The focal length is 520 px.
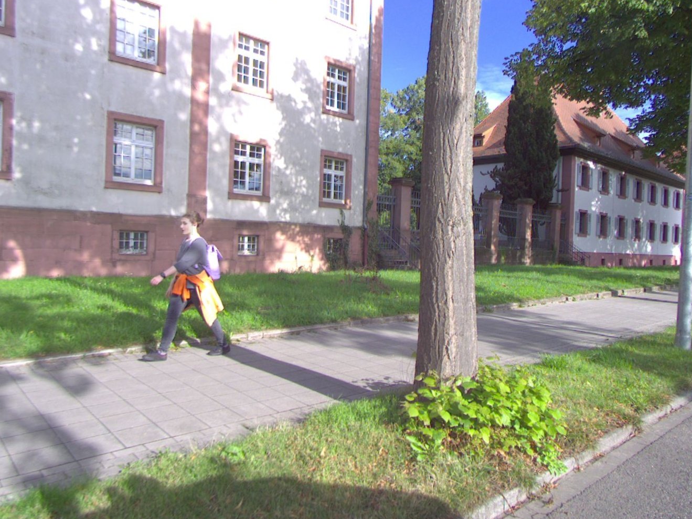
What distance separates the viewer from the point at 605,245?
118 feet

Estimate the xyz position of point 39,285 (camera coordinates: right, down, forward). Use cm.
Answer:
(-573, 47, 957)

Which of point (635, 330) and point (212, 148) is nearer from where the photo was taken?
point (635, 330)

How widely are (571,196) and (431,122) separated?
3189 centimetres

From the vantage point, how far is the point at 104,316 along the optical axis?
21.4 feet

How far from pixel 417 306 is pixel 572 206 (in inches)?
1050

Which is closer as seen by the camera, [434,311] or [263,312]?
[263,312]

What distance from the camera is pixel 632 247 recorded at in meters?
39.5

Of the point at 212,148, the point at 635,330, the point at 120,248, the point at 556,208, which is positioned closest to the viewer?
the point at 635,330

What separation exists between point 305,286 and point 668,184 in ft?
144

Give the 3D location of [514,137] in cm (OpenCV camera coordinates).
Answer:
(982, -687, 3056)

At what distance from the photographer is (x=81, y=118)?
13.3 meters

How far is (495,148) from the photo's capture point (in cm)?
3643

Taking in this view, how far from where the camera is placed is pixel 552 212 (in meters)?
31.4

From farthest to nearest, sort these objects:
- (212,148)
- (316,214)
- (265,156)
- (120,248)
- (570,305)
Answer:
(316,214) → (265,156) → (212,148) → (120,248) → (570,305)

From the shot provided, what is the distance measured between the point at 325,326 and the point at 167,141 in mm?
9751

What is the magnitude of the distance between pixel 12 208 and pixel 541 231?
98.6 feet

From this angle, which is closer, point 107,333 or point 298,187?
point 107,333

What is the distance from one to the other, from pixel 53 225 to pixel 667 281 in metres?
19.1

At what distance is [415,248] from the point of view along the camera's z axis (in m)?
22.5

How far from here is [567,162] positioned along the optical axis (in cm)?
3279

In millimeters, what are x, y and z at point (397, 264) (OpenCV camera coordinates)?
(2040, 166, 20772)

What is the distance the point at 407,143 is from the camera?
45998 mm
